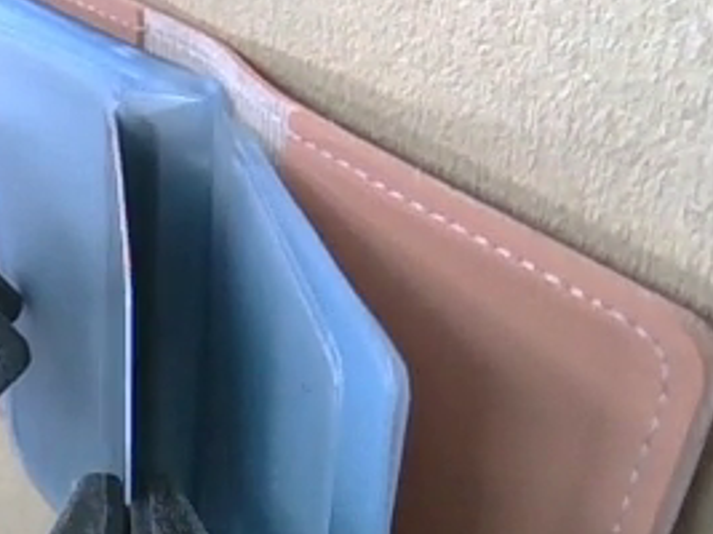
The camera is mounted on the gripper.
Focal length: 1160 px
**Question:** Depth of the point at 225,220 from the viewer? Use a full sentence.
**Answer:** The distance between the lens and the point at 225,220 is 15.5cm.

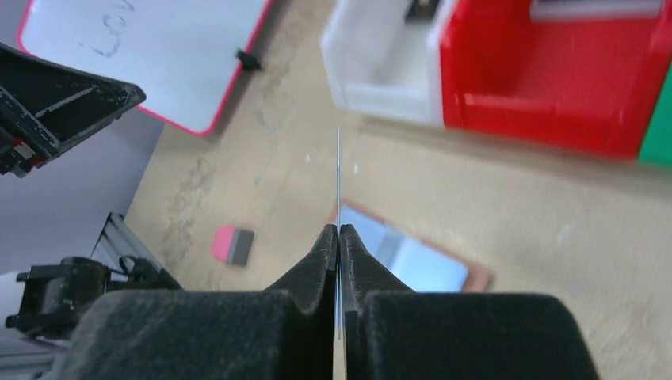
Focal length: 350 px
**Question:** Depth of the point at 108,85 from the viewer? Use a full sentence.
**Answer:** The distance between the lens and the point at 108,85 is 25.2cm.

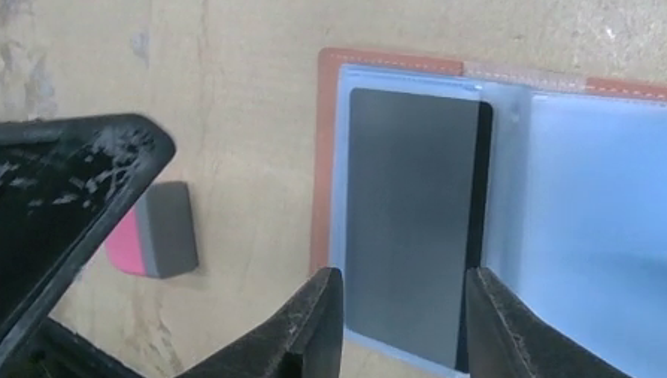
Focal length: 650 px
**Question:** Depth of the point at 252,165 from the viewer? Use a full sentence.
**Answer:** The distance between the lens and the point at 252,165 is 27.5cm.

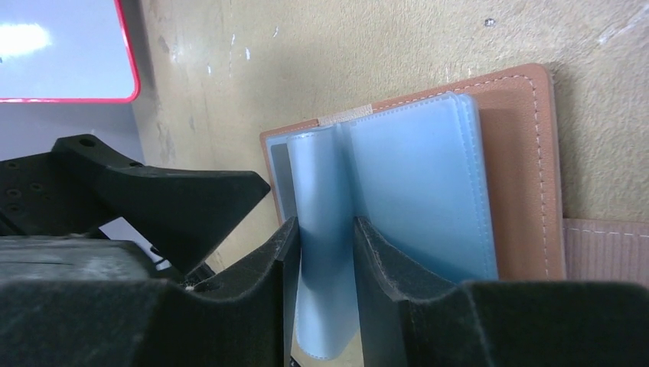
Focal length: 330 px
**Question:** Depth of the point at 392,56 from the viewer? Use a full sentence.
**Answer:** The distance between the lens and the point at 392,56 is 12.0cm.

